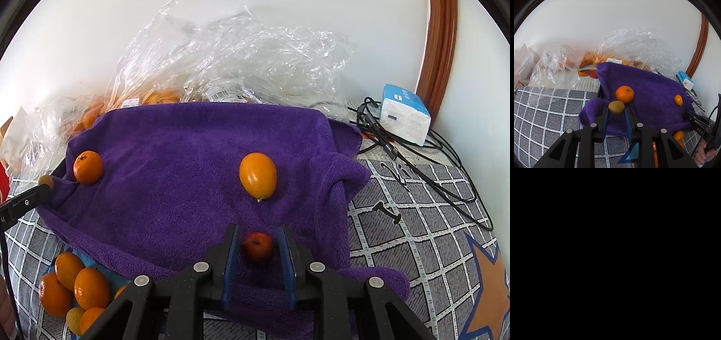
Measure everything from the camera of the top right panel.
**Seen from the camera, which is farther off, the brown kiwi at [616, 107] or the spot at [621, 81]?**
spot at [621, 81]

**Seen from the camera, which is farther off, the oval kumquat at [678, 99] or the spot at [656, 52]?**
spot at [656, 52]

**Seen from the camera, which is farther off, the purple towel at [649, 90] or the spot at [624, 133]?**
purple towel at [649, 90]

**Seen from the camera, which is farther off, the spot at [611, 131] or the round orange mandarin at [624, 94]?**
round orange mandarin at [624, 94]

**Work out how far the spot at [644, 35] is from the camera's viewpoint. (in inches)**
8.9

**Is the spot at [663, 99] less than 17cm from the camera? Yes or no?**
No.

